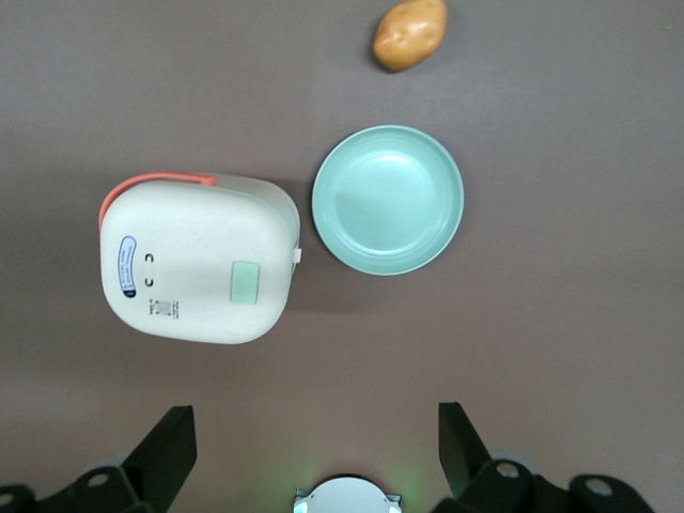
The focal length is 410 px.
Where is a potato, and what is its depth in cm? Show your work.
Location: (408, 31)
Endpoints: (374, 35), (444, 35)
Size in pixels = 444 - 374 = 70 px
Actual size ~ 7.9 cm
Distance = focal length * actual size / size in pixels = 410 * 7.9 / 70 = 46.3 cm
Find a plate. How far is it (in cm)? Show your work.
Location: (389, 198)
Endpoints: (311, 200), (464, 200)
Size in pixels = 464 - 311 = 153 px
Actual size ~ 20.3 cm
Distance = focal length * actual size / size in pixels = 410 * 20.3 / 153 = 54.4 cm
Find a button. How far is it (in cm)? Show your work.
Location: (246, 283)
Endpoints: (243, 304), (246, 262)
Size in pixels = sqrt((246 - 243)**2 + (304 - 262)**2) = 42 px
Actual size ~ 4.3 cm
Distance = focal length * actual size / size in pixels = 410 * 4.3 / 42 = 42.0 cm
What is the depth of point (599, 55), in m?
0.516
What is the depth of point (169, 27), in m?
0.505
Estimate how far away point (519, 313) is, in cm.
62.1
